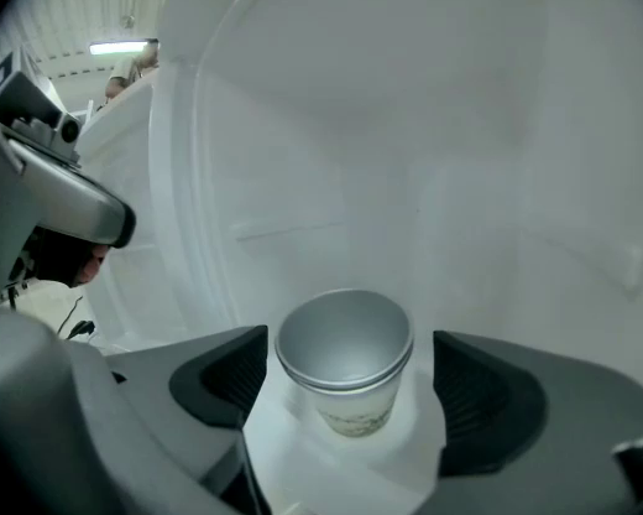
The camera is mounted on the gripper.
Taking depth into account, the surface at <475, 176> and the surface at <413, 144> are 84 mm apart.
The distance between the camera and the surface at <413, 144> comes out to 181 mm.
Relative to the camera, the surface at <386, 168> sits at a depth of 206 mm.
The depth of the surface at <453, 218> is 187 mm.
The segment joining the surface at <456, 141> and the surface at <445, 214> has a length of 90 mm.
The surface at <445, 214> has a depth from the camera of 190 mm.
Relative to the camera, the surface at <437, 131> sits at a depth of 163 mm.
